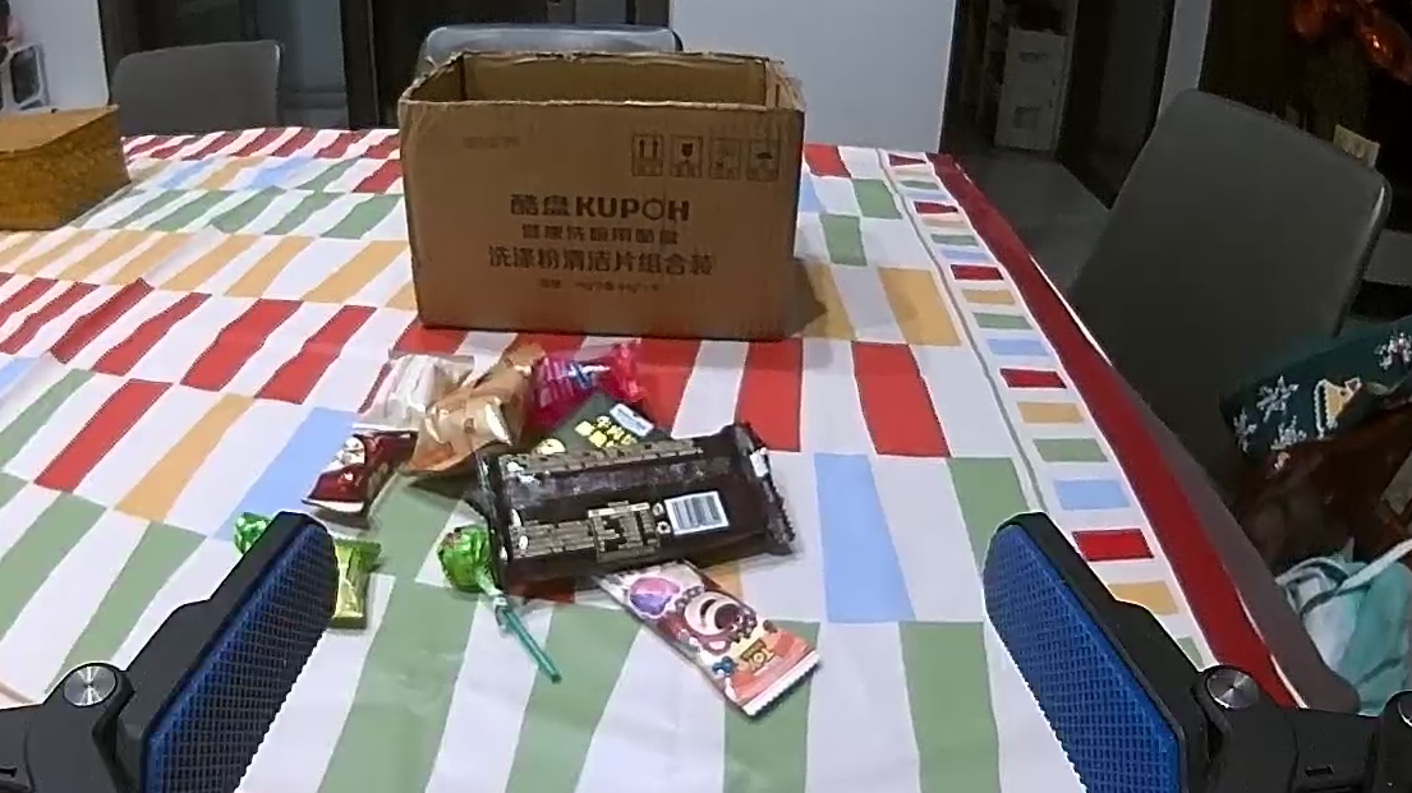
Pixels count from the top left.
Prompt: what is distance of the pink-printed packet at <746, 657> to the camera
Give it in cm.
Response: about 26.5 centimetres

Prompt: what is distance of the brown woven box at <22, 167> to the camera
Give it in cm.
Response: about 61.0 centimetres

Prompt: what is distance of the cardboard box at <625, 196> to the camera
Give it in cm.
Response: about 44.0 centimetres

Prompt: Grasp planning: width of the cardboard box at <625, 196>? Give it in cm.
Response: about 22.6 centimetres

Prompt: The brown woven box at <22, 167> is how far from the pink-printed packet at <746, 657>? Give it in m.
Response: about 0.814 metres

